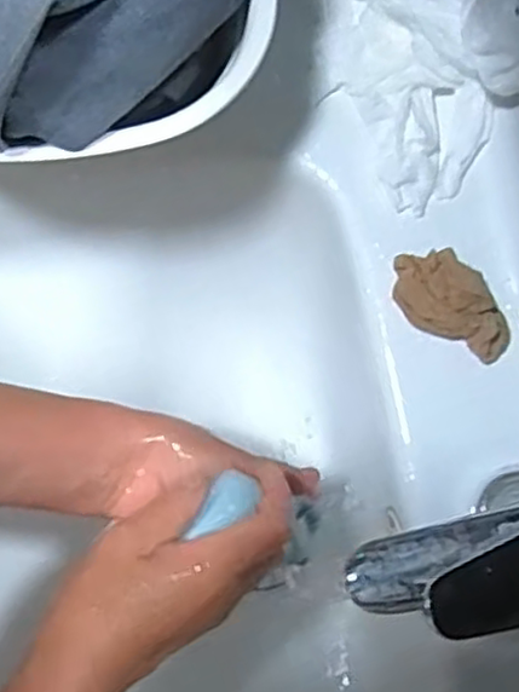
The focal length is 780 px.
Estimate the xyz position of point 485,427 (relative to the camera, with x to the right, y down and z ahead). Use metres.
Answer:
(0.132, 0.047, 0.468)

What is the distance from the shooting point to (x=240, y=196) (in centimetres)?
51.9

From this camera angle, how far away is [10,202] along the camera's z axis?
0.51 m

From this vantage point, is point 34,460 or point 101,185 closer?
point 34,460

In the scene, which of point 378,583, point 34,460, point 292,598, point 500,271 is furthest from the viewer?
point 292,598

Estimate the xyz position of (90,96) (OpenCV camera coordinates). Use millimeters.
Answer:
(-83, -122, 374)

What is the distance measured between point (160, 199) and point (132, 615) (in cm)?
26.7

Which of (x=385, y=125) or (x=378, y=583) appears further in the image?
(x=385, y=125)

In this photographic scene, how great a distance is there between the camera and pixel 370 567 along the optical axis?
1.122 ft

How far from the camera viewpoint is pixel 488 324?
1.471 feet

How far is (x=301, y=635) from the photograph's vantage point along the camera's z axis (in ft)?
1.81

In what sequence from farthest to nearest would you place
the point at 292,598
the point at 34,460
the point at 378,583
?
the point at 292,598 > the point at 34,460 > the point at 378,583

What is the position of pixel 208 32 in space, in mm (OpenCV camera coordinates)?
(-27, -166, 399)

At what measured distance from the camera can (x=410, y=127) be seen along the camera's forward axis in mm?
487

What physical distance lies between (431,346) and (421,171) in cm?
10.9

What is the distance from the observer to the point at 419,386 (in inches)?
19.09

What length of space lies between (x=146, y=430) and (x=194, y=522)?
0.203 ft

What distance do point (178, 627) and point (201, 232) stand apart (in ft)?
0.83

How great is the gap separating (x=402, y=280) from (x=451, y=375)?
67mm

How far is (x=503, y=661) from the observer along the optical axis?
460 millimetres

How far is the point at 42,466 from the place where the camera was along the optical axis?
1.325 ft

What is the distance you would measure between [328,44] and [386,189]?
0.11m
